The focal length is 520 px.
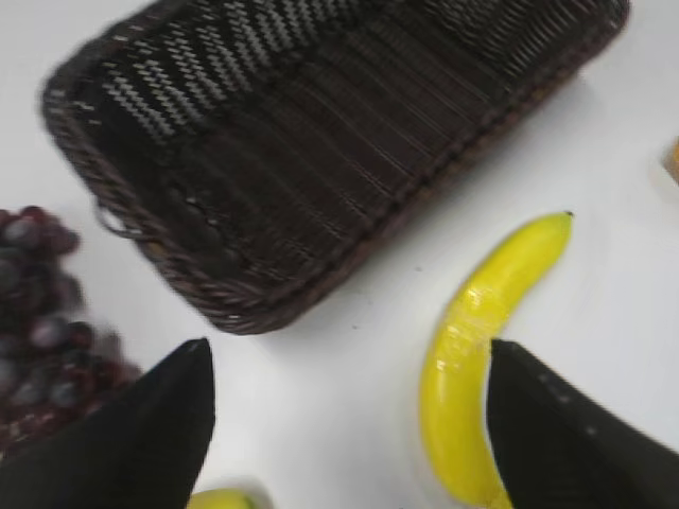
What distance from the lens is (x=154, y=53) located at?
12.57 inches

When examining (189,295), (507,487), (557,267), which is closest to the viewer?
(507,487)

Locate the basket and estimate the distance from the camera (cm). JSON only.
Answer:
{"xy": [245, 302], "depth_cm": 24.2}

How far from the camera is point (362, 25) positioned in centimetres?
40.8

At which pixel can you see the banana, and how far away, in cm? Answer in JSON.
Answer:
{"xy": [477, 339], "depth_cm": 31.1}

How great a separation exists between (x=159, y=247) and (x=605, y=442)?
22.2cm

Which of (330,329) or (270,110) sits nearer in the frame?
(330,329)

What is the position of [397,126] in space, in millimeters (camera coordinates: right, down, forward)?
(40, -82, 377)

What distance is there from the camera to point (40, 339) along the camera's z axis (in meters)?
0.276

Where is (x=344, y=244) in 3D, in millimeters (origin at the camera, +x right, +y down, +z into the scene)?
(1, 2, 251)

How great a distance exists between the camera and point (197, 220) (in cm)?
35.1

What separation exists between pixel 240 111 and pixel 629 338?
11.92 inches

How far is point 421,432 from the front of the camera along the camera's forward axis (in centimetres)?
29.8

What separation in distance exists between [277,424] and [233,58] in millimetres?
244

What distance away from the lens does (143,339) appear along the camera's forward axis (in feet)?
1.081

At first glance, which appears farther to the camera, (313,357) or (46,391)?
(313,357)

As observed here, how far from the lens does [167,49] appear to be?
1.063 ft

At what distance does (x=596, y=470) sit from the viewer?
0.071 meters

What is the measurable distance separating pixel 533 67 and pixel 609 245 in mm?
133
